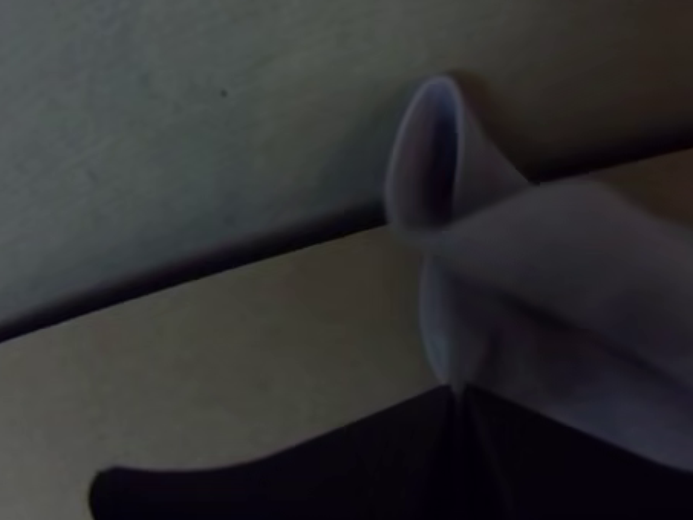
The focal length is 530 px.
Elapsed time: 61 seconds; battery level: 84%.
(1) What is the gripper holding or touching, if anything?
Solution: A pale piece of fabric
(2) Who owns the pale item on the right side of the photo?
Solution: I can't tell from the photo who owns it.
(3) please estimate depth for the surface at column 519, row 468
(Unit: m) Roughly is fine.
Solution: 0.05 m
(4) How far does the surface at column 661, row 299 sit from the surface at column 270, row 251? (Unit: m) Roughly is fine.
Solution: 0.13 m
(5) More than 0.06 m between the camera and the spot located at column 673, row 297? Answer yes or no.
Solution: yes
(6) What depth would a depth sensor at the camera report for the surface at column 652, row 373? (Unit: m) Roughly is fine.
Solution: 0.12 m
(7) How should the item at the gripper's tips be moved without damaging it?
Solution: Lift it slowly and avoid yanking it, so it doesn't stretch or snag.
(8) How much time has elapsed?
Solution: The elapsed time is 61 seconds.
